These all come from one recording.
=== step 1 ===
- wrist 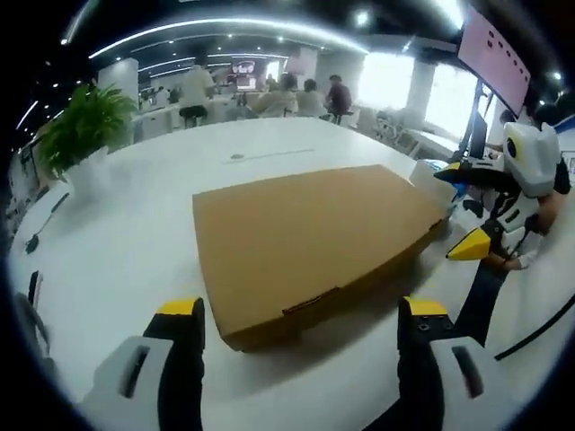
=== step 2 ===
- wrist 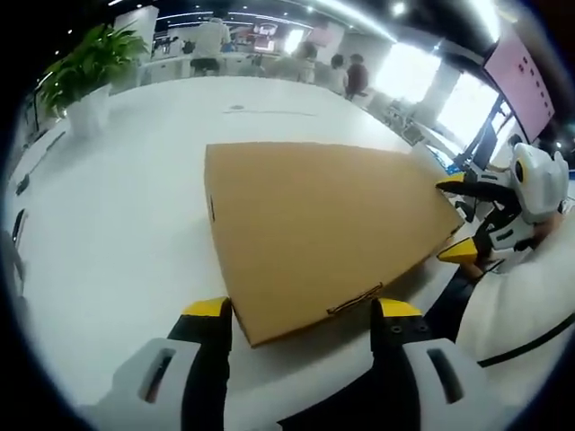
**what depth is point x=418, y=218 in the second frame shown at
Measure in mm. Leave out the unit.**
165

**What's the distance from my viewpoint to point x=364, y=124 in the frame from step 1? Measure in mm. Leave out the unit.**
3454

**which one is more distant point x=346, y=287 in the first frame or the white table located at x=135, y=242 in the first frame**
white table located at x=135, y=242 in the first frame

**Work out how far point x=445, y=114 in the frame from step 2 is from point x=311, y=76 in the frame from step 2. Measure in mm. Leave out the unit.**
2459

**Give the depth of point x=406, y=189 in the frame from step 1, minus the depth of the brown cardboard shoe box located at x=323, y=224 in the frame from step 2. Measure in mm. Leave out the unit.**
117

